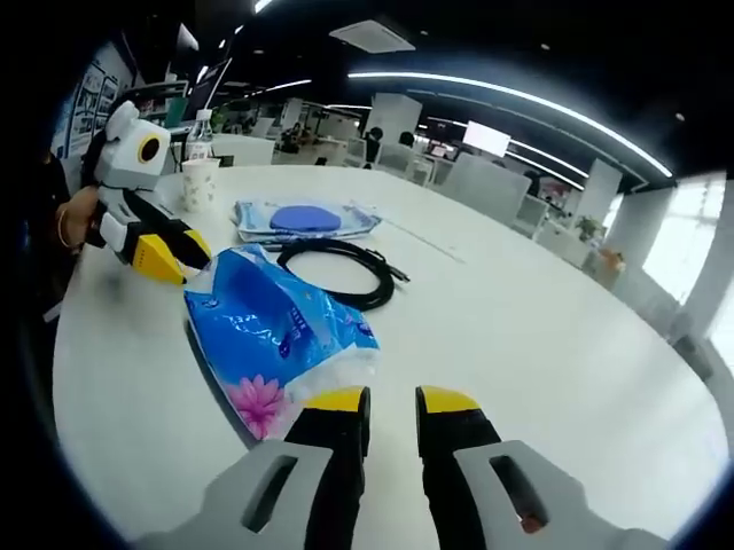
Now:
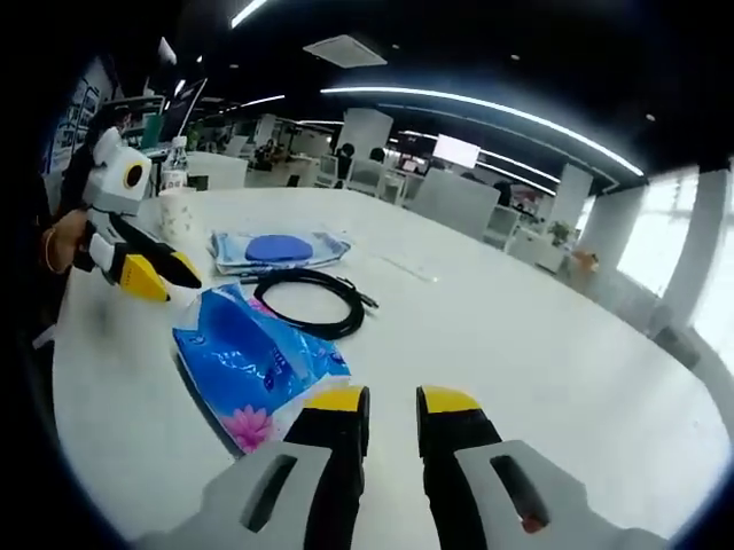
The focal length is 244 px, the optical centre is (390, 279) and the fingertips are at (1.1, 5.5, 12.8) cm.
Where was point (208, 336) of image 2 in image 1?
[222, 299]
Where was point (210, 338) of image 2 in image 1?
[224, 301]
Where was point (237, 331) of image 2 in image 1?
[255, 294]
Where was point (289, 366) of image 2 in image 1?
[310, 330]
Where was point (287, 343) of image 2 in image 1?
[310, 306]
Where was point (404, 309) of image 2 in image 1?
[433, 286]
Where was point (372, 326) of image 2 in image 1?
[402, 300]
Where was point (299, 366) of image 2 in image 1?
[322, 331]
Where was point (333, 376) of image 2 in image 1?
[358, 348]
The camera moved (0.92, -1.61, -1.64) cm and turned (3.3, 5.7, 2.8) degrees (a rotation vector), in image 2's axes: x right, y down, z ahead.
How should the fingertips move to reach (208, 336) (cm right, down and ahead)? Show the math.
Match in image 1: (222, 299)
Lens distortion: too large to triangulate
Depth by eye: about 14.0 cm
Right of the camera: about -13.5 cm
Down from the camera: about 4.3 cm
From the fingertips = (right, down, depth) - fingertips = (-13.5, 4.3, 14.0) - (1.1, 5.5, 12.8) = (-14.6, -1.2, 1.2) cm
Is that point where the fingertips would close? no
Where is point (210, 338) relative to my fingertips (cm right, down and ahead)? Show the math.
Match in image 1: (224, 301)
Lens distortion: too large to triangulate
Depth by eye: about 13.9 cm
Right of the camera: about -13.2 cm
Down from the camera: about 4.4 cm
From the fingertips = (right, down, depth) - fingertips = (-13.2, 4.4, 13.9) - (1.1, 5.5, 12.8) = (-14.3, -1.1, 1.1) cm
Is that point where the fingertips would close? no
